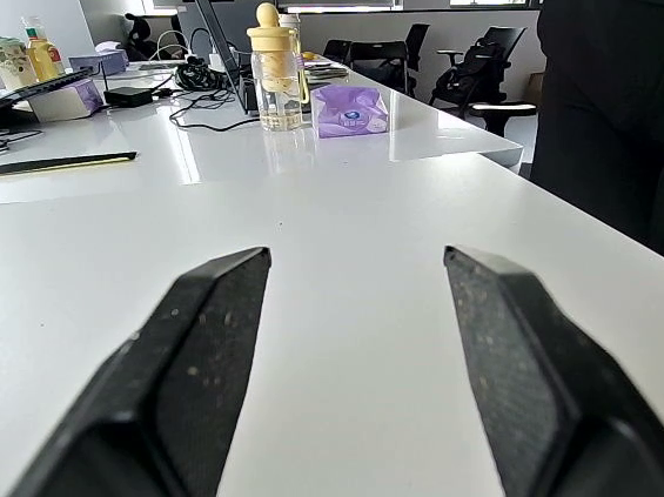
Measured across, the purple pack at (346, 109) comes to 8.3 cm.
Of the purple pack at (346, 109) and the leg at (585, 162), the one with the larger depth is the purple pack.
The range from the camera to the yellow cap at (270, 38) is 55.5 cm.
